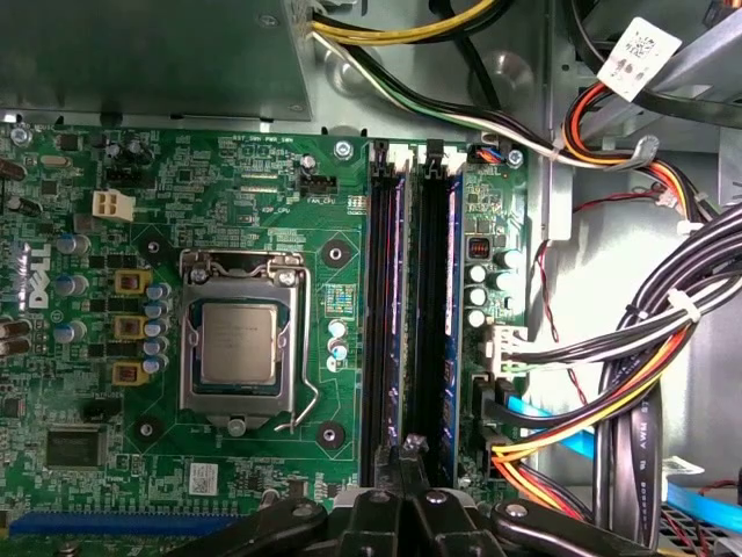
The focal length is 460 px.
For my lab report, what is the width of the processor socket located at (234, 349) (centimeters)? 3.0 cm.
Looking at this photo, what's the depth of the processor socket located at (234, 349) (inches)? 7.2 in.
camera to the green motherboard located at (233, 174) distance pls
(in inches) 7.5 in.
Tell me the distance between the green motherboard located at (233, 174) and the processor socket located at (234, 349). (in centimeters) 7.2 cm.
